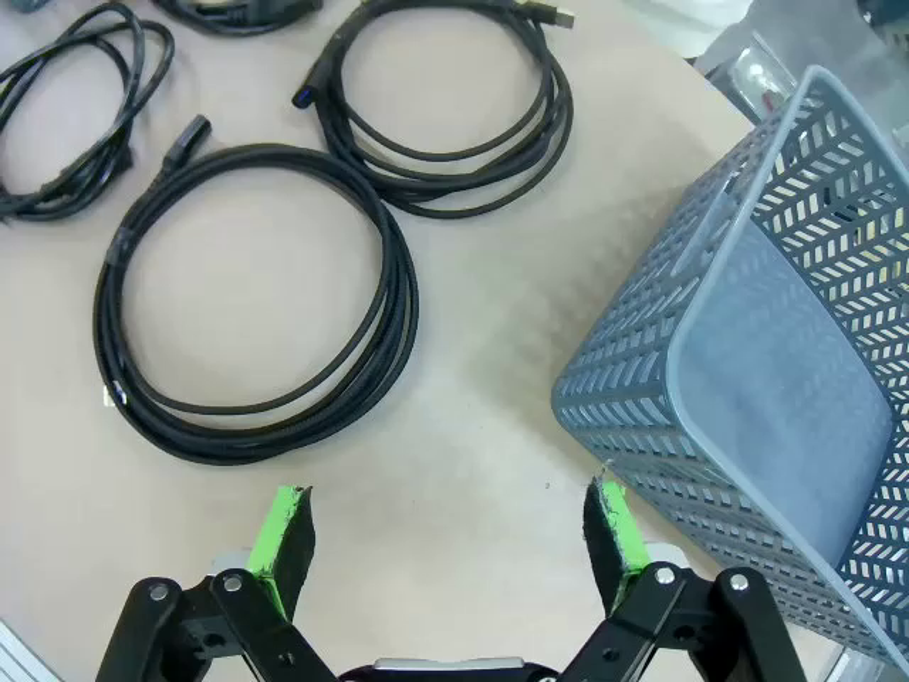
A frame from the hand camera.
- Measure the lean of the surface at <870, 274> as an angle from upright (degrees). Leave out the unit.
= 2
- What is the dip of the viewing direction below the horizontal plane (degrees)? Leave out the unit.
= 76
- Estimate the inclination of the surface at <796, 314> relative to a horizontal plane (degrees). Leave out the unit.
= 1
